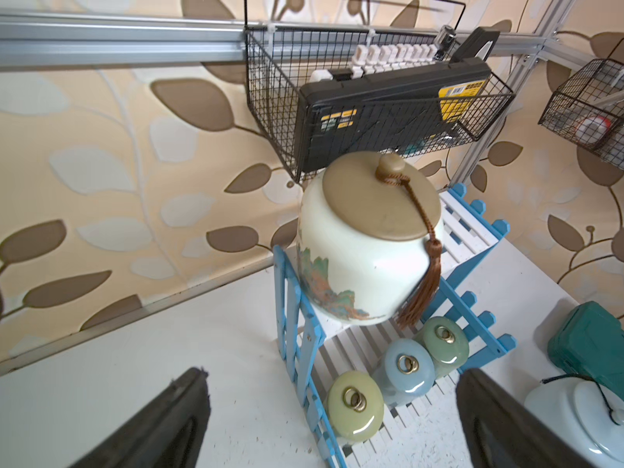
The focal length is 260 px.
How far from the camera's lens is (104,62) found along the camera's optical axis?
0.268m

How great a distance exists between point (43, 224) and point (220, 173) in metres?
0.219

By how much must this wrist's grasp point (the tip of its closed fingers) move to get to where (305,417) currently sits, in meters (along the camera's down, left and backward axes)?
(0.228, 0.018, -0.333)

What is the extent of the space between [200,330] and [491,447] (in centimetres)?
51.2

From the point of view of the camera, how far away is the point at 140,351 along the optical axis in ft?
1.559

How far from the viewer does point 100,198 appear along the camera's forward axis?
37.2cm

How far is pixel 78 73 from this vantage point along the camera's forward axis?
285 millimetres

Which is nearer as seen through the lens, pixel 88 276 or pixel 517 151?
pixel 88 276

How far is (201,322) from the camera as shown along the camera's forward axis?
514 mm

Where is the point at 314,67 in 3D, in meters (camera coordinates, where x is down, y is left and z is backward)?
(-0.214, -0.004, -0.358)

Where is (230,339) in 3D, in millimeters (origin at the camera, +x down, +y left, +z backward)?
(181, 148, -499)

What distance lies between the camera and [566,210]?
25.23 inches

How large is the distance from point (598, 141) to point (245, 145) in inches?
25.71

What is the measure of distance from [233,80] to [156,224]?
239mm

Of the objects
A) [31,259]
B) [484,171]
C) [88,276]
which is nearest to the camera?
[31,259]

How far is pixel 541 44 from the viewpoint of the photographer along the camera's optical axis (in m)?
0.568

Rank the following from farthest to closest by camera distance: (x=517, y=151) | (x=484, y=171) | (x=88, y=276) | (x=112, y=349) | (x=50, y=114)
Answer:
(x=484, y=171) → (x=517, y=151) → (x=112, y=349) → (x=88, y=276) → (x=50, y=114)

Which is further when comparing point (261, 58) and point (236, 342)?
point (236, 342)

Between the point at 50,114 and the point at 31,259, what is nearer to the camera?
the point at 50,114

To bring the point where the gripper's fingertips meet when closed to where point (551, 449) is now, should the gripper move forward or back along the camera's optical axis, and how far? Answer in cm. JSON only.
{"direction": "back", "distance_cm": 3.9}

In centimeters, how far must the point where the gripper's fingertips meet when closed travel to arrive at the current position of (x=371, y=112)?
23.7

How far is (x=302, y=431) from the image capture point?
16.41 inches

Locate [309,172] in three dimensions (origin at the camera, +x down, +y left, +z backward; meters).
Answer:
(-0.064, 0.002, -0.291)

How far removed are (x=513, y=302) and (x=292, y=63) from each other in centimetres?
68.0

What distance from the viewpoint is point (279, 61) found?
33.3cm

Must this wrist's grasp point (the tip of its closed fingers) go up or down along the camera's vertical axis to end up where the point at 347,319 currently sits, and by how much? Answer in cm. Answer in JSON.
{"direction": "down", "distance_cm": 2.3}

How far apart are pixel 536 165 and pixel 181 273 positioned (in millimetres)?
925
